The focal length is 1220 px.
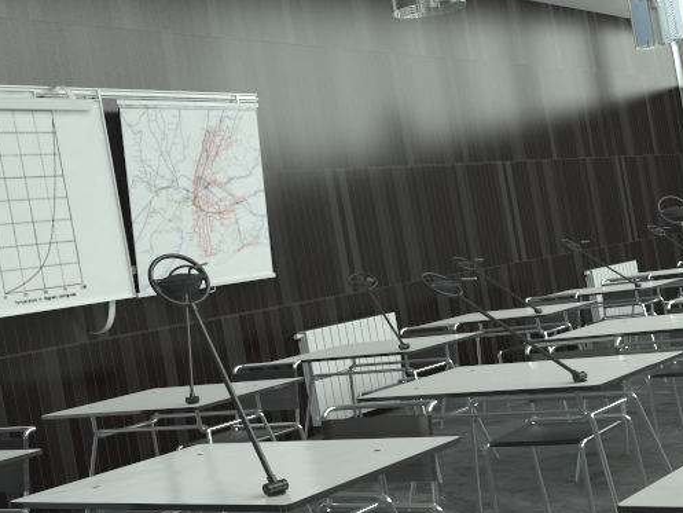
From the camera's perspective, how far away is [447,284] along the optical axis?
3941mm

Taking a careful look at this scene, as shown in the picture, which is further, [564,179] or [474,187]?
[564,179]

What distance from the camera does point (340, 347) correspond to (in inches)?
261

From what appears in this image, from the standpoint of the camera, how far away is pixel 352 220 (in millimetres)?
8621

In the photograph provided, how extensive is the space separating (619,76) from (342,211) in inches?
212

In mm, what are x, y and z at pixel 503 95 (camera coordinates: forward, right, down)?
(10706, 1418, -1406)

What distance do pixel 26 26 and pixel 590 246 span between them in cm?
663

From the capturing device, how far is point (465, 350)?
959cm

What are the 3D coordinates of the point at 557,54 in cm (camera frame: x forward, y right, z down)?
(1170, 206, -193)

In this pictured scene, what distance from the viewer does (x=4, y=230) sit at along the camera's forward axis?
5913 millimetres

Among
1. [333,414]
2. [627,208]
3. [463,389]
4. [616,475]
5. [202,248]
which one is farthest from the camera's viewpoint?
[627,208]

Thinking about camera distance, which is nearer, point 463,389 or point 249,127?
point 463,389

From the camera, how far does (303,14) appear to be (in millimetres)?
8533

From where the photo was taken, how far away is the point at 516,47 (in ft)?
36.2

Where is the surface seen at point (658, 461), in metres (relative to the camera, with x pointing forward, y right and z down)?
(5.60, 1.46, 0.94)

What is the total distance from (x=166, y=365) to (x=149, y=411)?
2242 millimetres

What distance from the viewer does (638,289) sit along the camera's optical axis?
8.13 metres

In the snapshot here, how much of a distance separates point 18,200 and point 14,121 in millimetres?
398

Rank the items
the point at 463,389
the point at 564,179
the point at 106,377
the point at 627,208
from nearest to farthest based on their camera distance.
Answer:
the point at 463,389
the point at 106,377
the point at 564,179
the point at 627,208

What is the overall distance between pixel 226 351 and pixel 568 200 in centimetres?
503

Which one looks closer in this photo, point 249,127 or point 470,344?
point 249,127

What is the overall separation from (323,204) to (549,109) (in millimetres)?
3764

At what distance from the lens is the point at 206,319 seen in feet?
23.9
